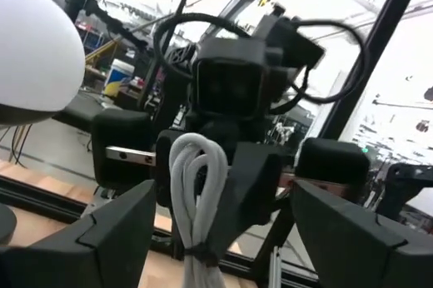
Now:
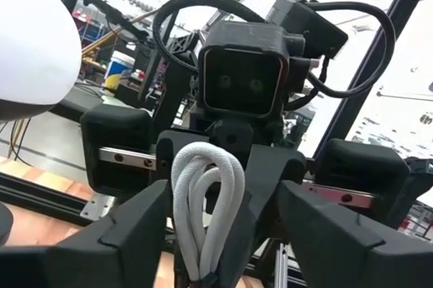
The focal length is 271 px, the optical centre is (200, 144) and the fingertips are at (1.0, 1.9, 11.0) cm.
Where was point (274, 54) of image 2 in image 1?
[256, 65]
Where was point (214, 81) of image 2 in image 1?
[206, 88]
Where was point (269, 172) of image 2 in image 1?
[252, 164]
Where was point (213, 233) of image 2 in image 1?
[203, 209]
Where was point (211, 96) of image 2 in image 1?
[204, 101]
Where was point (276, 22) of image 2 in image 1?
[261, 37]
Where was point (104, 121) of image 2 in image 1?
[110, 122]
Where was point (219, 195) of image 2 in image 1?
[207, 177]
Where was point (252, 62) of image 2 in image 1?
[237, 71]
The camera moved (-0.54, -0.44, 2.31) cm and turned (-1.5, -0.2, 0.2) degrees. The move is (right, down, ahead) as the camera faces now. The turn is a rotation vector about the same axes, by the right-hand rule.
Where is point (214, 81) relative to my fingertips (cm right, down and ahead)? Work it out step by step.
Match in image 1: (206, 88)
Lens distortion: small
Corrected for the turn = (206, 88) rotated by (1.5, 0.2, -0.2) degrees = (207, 81)
Disparity in x = 207 - 214 = -7 px, too small to triangulate
Depth ≈ 16.1 cm
Right of the camera = (x - centre x) × depth / focal length = (214 - 200) × 16.1 / 271 = 0.8 cm
Down from the camera = (y - centre y) × depth / focal length = (81 - 144) × 16.1 / 271 = -3.7 cm
From the fingertips = (right, down, depth) - fingertips = (0.8, -3.7, 16.1) - (1.0, 1.9, 11.0) = (-0.2, -5.6, 5.1) cm
Between the fingers? no
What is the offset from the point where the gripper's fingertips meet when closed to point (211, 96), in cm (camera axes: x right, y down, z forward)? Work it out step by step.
Match in image 1: (204, 101)
Lens distortion: small
Corrected for the turn = (204, 101) rotated by (1.5, 0.2, -0.2) degrees = (205, 94)
Disparity in x = 205 - 211 = -6 px, too small to triangulate
Depth ≈ 16.7 cm
Right of the camera = (x - centre x) × depth / focal length = (211 - 200) × 16.7 / 271 = 0.7 cm
Down from the camera = (y - centre y) × depth / focal length = (96 - 144) × 16.7 / 271 = -3.0 cm
From the fingertips = (right, down, depth) - fingertips = (0.7, -3.0, 16.7) - (1.0, 1.9, 11.0) = (-0.3, -4.9, 5.7) cm
Between the fingers? no
